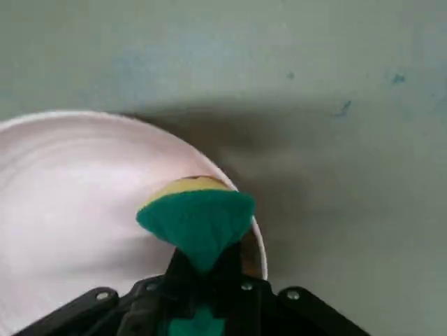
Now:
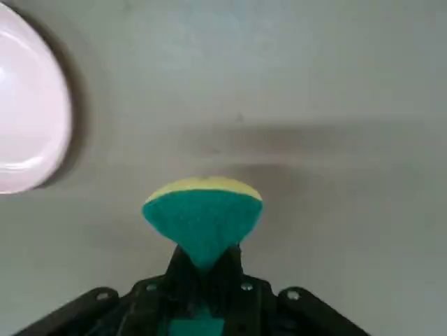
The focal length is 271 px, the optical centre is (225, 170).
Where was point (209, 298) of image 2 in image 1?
on the gripper
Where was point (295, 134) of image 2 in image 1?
out of view
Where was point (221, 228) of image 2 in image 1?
moved
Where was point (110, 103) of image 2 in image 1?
[303, 249]
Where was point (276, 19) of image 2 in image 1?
out of view
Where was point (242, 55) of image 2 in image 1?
out of view
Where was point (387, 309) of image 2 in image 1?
out of view
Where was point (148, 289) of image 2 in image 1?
on the gripper
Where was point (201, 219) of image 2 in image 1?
moved
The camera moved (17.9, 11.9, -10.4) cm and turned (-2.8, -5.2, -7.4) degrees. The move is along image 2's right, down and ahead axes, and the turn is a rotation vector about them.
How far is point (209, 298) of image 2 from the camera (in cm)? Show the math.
Match in image 1: it moves with the camera, so can't triangulate
Depth ≈ 11.1 cm
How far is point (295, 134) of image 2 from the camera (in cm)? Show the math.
Match in image 1: out of view, so can't triangulate
Depth ≈ 26.5 cm
